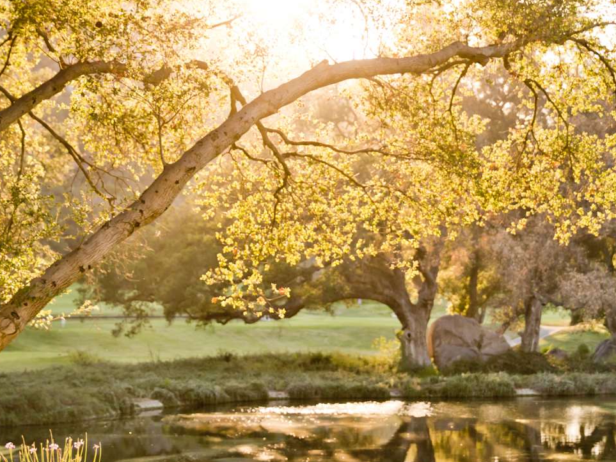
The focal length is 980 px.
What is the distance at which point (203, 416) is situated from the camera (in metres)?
28.2

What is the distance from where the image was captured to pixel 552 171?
1434cm

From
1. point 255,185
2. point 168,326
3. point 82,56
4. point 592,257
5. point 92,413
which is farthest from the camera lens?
point 168,326

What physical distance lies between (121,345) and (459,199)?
3028 centimetres

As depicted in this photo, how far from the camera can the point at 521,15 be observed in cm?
1207

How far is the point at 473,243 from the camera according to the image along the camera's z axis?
33.7 metres

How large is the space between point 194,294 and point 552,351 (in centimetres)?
1371

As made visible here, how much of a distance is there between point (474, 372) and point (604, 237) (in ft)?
21.2

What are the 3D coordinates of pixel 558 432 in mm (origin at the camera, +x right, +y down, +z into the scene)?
(6334, 5107, 24457)

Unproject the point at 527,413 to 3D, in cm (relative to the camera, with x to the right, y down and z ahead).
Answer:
(629, 523, 2783)

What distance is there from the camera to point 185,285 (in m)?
33.8

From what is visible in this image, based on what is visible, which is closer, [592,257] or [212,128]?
[212,128]

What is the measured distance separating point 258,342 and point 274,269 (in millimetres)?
12455

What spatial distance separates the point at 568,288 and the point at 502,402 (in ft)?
14.0

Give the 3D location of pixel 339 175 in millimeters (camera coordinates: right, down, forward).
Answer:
(514, -884, 15543)

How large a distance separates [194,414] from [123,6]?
16.4m

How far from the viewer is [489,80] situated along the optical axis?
1235 inches

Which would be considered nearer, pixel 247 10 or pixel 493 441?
pixel 247 10

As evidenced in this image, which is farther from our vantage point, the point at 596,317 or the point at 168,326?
the point at 168,326

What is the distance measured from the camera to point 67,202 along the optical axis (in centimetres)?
1473

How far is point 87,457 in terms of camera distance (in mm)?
22036

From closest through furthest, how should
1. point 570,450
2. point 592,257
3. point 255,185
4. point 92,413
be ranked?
point 255,185 < point 570,450 < point 92,413 < point 592,257

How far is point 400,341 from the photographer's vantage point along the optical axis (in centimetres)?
3857
